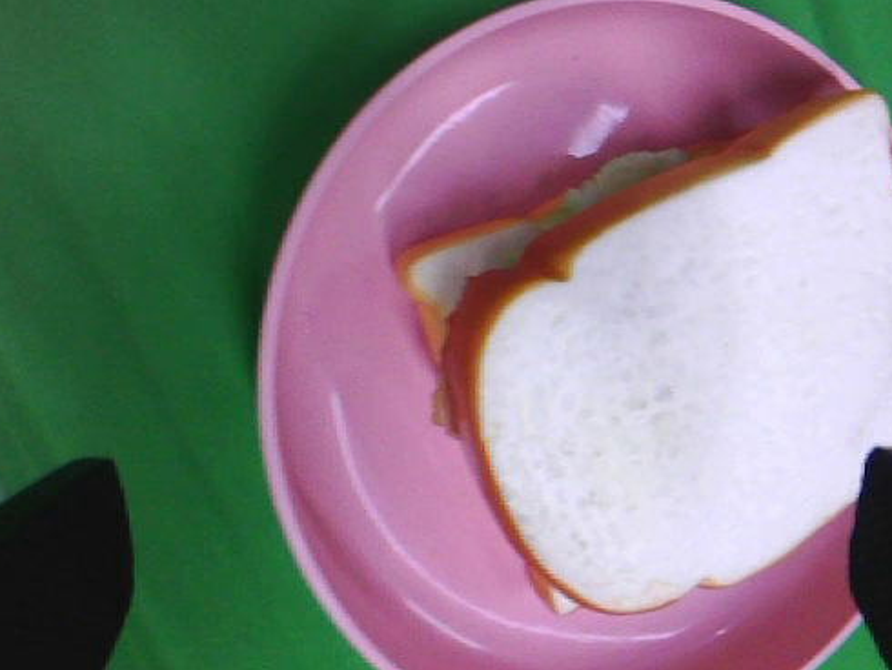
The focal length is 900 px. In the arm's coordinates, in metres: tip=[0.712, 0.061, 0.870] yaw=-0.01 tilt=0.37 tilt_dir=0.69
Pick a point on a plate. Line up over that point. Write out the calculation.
Plate: at (565, 82)
Spot straight below the gripper: (348, 336)
Error right in the image ≈ 0.063 m
Error up in the image ≈ 0.071 m
Image right, in the arm's axes = (cos(yaw), sin(yaw)) = (cos(-0.01), sin(-0.01)) = (1.000, -0.010)
Image up, in the arm's axes = (-sin(yaw), cos(yaw)) = (0.010, 1.000)
Move = error right * image right + error up * image up = 0.063 * (1.000, -0.010) + 0.071 * (0.010, 1.000) = (0.064, 0.070) m
Target = tip + move = (0.712, 0.061) + (0.064, 0.070) = (0.776, 0.131) m
Distance to move = sqrt(0.064^2 + 0.070^2) = 0.095 m
Lined up before the move (within 0.02 m)? 0.095 >= 0.02, so no
